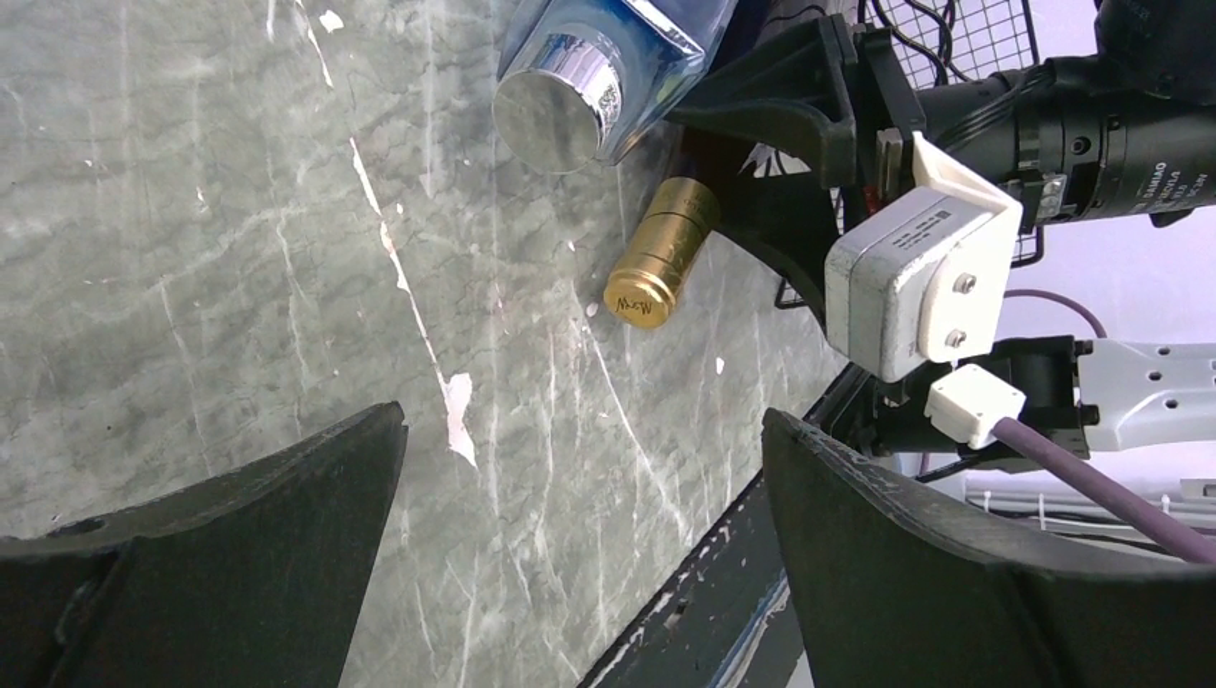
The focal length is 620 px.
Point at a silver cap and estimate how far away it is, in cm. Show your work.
Position in the image: (559, 93)
Opposite edges: (514, 153), (607, 59)
Apparent span = sqrt((607 - 514)^2 + (153 - 59)^2) = 132 px
Real span: about 4.0 cm
Distance = focal length * real span / apparent span = 620 * 4.0 / 132 = 18.8 cm
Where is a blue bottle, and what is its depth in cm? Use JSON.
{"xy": [605, 58], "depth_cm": 18.4}
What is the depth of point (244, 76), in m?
0.17
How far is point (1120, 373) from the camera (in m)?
0.38
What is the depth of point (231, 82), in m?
0.17
